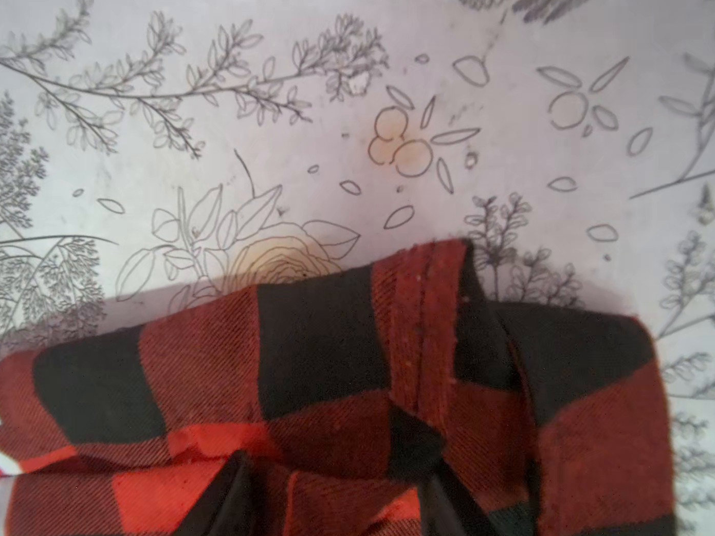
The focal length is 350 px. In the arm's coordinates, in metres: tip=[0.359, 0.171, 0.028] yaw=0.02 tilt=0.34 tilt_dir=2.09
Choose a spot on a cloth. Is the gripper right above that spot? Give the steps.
Cloth: at (377, 391)
Going straight down, the gripper lands at: (339, 437)
Error right in the picture ≈ 0.013 m
Error up in the picture ≈ 0.026 m
Picture right, in the arm's axes = (cos(yaw), sin(yaw)) = (cos(0.02), sin(0.02)) = (1.000, 0.020)
Picture up, in the arm's axes = (-sin(yaw), cos(yaw)) = (-0.020, 1.000)
Move = error right × picture right + error up × picture up = 0.013 × (1.000, 0.020) + 0.026 × (-0.020, 1.000) = (0.012, 0.026) m
Goal = tip + move = (0.359, 0.171) + (0.012, 0.026) = (0.371, 0.197) m
Distance to move = √(0.012² + 0.026²) = 0.029 m
Lined up (within 0.02 m)? 0.029 ≥ 0.02, so no
